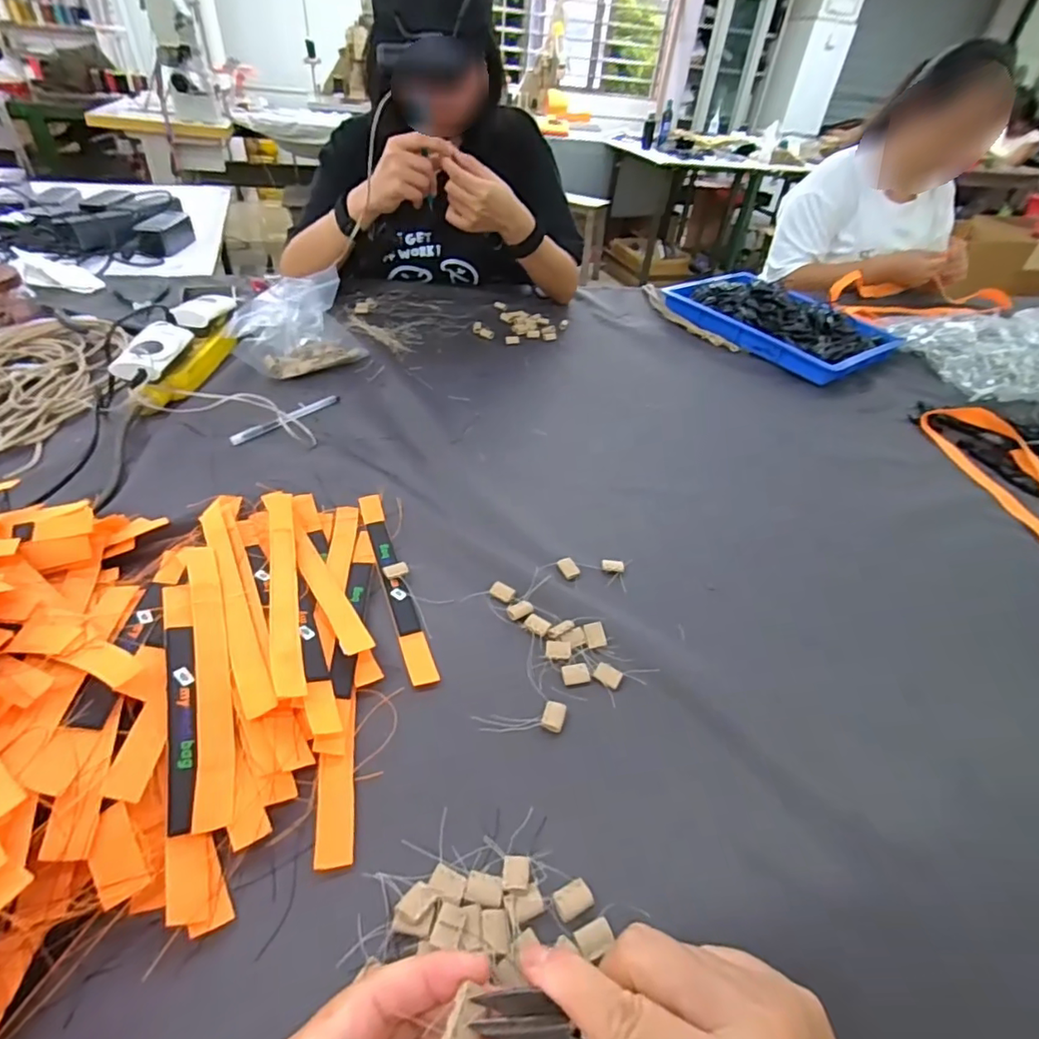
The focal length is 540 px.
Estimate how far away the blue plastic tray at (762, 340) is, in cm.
99.5
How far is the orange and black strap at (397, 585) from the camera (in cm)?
47.6
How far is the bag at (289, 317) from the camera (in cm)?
71.2
